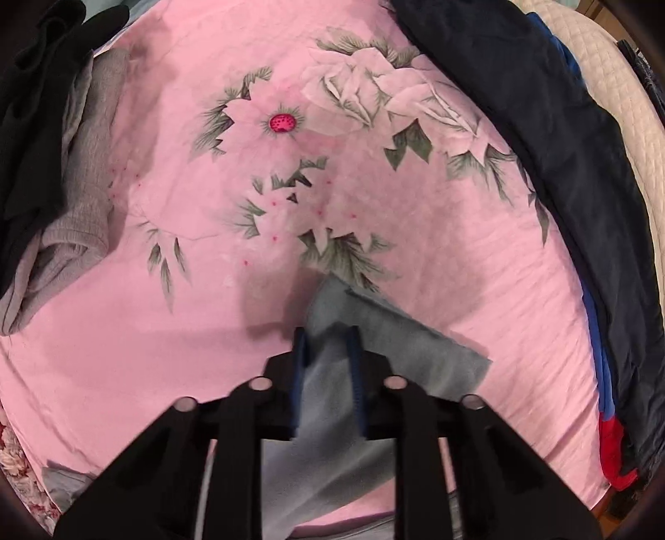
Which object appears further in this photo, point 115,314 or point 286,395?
point 115,314

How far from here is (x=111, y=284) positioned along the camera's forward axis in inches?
4.90

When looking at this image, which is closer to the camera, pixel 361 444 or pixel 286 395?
pixel 286 395

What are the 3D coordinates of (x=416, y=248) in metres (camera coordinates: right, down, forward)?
(0.047, -0.012, 0.133)

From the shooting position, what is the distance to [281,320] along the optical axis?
0.421 feet

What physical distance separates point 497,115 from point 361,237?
0.138 meters

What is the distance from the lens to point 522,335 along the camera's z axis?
5.16 inches

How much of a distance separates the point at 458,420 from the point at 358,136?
0.146 metres

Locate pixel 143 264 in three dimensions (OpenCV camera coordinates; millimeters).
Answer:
(-114, -4, 126)

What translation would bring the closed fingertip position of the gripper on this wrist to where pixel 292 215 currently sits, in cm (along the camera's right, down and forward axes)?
(-2.0, -6.6, 0.2)

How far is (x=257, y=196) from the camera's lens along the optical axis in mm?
130

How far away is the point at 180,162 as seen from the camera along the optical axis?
0.128m

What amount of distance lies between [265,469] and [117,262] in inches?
6.34

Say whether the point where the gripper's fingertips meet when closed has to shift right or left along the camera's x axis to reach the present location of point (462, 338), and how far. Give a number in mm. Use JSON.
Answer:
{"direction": "right", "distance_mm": 76}

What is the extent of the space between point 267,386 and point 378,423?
3.6cm

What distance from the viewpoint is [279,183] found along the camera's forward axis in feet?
0.430

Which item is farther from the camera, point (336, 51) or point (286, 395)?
point (336, 51)

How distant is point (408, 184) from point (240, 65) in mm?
144

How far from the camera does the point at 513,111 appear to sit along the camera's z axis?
11.9cm

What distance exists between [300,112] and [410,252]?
0.343 ft

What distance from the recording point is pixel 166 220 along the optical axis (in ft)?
0.418

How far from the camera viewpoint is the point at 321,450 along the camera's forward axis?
0.389 feet

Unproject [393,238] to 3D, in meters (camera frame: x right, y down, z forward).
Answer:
(0.034, -0.018, 0.132)

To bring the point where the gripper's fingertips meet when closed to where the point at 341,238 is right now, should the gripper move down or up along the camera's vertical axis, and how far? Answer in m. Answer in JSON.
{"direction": "up", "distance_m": 0.053}

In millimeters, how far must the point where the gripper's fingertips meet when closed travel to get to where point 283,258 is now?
50
